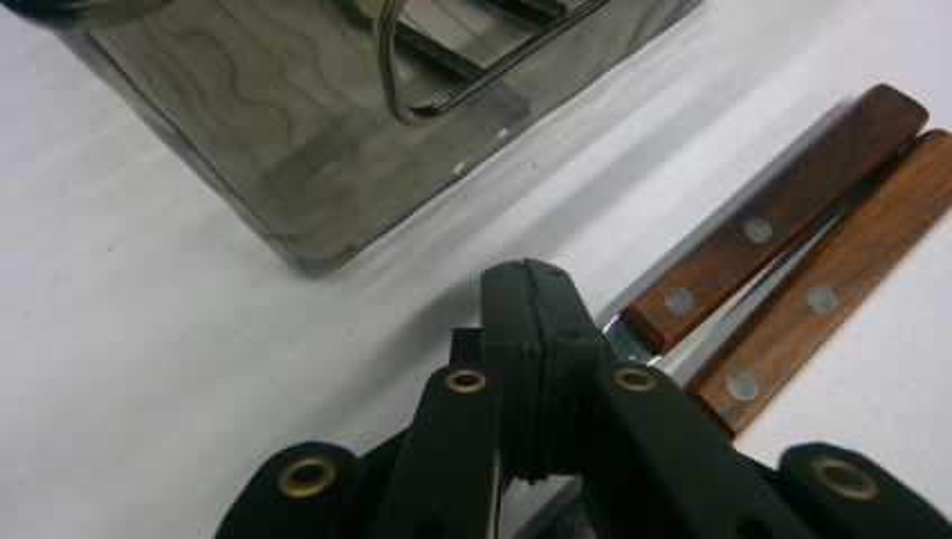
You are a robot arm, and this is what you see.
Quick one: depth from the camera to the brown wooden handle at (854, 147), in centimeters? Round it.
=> 12 cm
